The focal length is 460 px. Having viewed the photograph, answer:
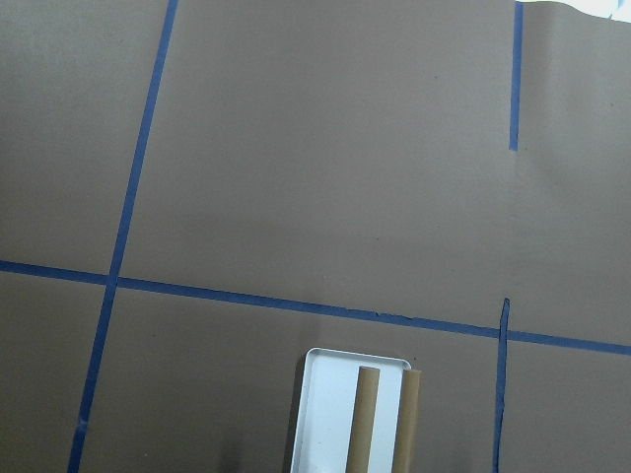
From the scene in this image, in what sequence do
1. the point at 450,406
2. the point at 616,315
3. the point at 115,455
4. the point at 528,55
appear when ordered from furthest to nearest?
the point at 528,55
the point at 616,315
the point at 450,406
the point at 115,455

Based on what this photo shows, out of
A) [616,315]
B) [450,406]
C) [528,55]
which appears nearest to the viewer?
[450,406]

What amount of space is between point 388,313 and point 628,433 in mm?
281

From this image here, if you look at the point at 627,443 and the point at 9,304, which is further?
the point at 627,443

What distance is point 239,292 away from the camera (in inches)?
18.17

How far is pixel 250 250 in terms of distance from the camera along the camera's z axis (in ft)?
1.543

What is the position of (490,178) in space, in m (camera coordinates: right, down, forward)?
(0.194, -0.067, 0.511)

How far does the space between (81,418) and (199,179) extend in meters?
0.254

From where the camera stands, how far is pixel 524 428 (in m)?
0.466

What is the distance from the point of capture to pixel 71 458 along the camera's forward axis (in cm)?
41.8

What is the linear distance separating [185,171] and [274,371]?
0.224m

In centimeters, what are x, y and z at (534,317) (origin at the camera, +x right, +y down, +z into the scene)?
(23.3, 8.4, 48.8)

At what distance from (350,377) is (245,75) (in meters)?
0.341

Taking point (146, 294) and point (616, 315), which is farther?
point (616, 315)

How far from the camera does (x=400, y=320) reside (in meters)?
0.473

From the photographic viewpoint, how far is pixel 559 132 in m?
0.530

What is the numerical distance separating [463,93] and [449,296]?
0.767 feet

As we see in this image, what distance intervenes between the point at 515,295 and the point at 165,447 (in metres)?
0.384

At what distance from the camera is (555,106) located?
53.5 cm

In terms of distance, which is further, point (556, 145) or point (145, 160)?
point (556, 145)

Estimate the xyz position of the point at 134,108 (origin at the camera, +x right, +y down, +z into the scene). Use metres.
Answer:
(-0.192, -0.138, 0.484)

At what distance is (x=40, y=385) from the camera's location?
1.400ft

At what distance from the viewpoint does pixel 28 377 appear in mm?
427
